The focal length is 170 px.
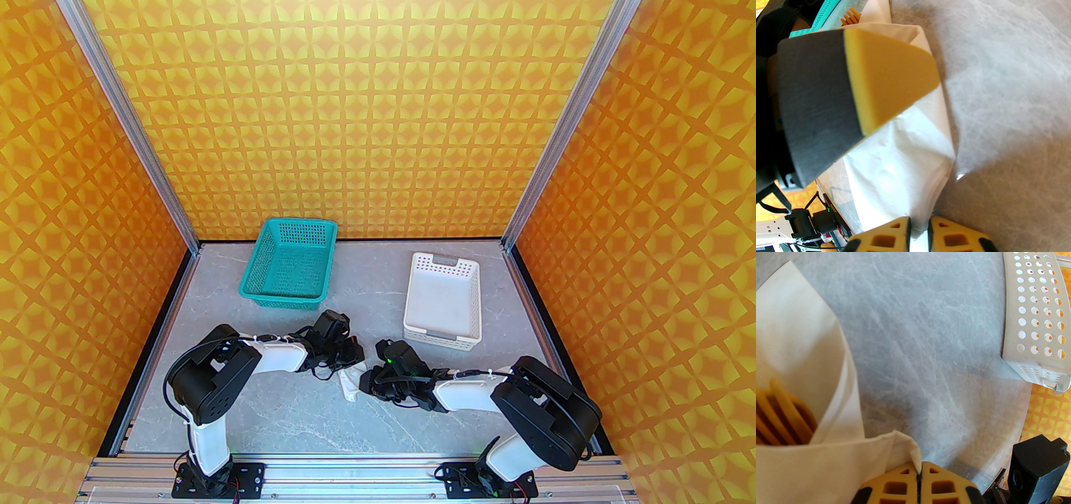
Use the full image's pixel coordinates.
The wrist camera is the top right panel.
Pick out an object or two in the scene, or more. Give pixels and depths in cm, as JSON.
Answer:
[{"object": "paper napkin", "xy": [903, 160], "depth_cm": 8.4}]

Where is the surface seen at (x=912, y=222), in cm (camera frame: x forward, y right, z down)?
(8.5, -0.1, 5.0)

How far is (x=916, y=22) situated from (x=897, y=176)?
0.088 meters

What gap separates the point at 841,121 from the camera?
0.146ft

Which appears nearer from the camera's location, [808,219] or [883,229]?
[883,229]

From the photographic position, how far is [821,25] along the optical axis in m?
0.240

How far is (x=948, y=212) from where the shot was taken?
81mm

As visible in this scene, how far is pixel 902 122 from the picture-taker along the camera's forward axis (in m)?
0.083

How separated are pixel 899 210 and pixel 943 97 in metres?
0.071

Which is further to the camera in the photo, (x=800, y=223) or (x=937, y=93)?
(x=800, y=223)

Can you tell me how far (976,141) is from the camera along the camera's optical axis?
0.210 feet

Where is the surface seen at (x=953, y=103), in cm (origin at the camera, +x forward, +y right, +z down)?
(6.9, 1.6, -1.4)

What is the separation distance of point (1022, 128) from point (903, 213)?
8.0 cm

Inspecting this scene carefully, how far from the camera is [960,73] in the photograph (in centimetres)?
6.4

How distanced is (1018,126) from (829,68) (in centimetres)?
6.5

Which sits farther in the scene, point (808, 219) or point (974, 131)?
point (808, 219)

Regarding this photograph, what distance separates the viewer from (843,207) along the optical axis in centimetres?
26.3

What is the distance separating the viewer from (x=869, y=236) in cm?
6.3
